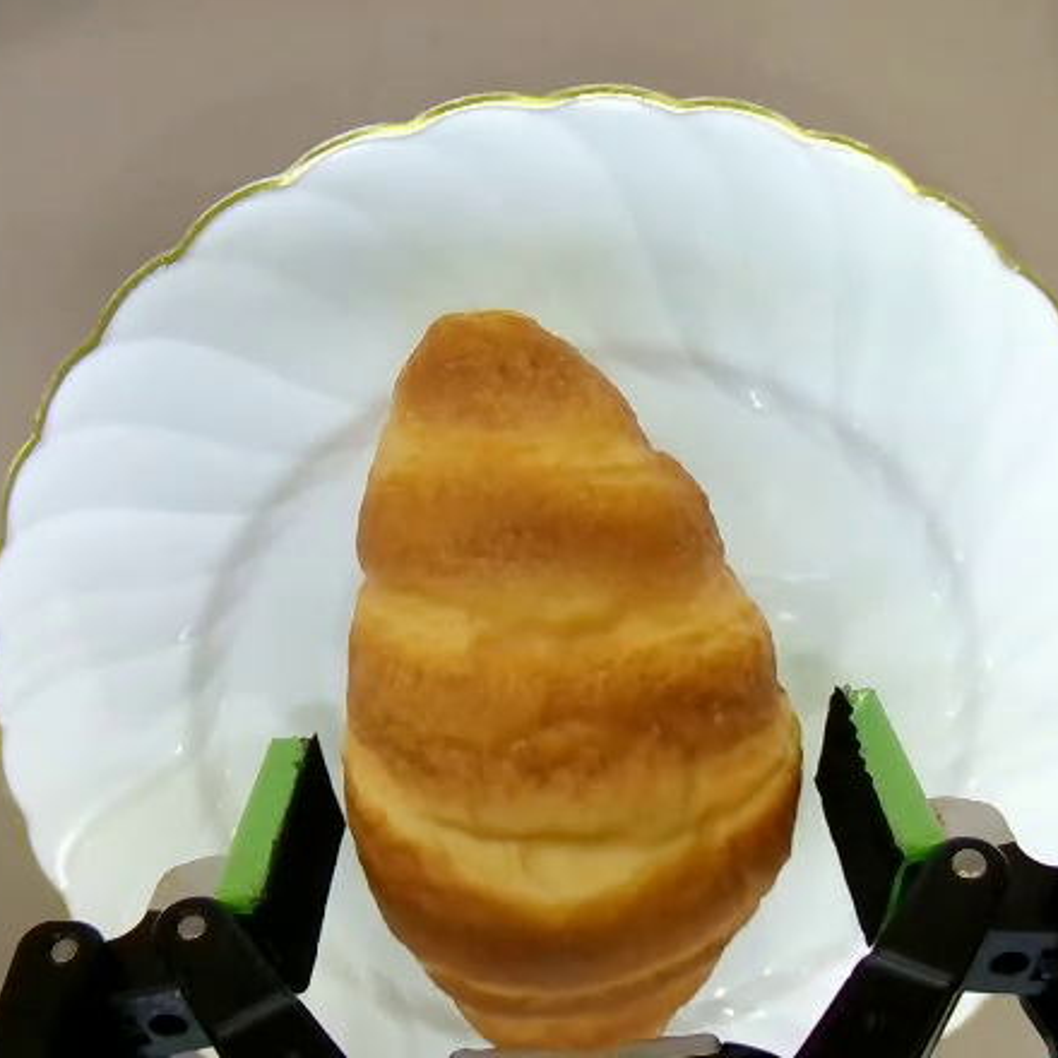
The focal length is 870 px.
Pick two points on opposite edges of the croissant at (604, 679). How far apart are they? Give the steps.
True size: about 5.9 cm
Endpoints: (349, 679), (777, 679)
Size in the image = 777 - 349 = 428 px
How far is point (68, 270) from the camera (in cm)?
13.7
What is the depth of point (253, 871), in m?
0.104
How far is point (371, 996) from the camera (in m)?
0.160
